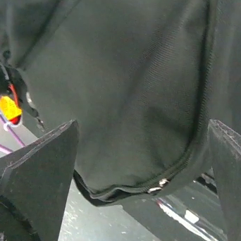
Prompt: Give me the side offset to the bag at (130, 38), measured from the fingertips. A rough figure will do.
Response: left by 1 cm

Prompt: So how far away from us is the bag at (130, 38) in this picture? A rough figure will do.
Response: 20 cm

